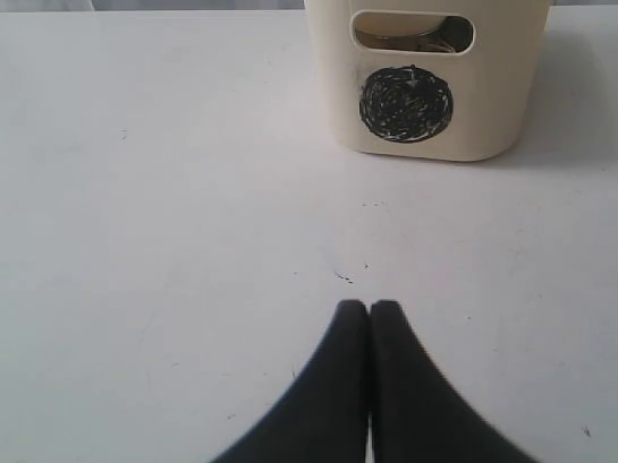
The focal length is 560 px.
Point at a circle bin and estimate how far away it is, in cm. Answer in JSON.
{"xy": [449, 106], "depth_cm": 38.5}
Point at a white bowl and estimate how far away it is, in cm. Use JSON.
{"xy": [389, 25], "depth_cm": 37.6}
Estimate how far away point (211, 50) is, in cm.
60.6
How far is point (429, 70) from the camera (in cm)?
36.9
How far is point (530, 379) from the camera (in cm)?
27.6
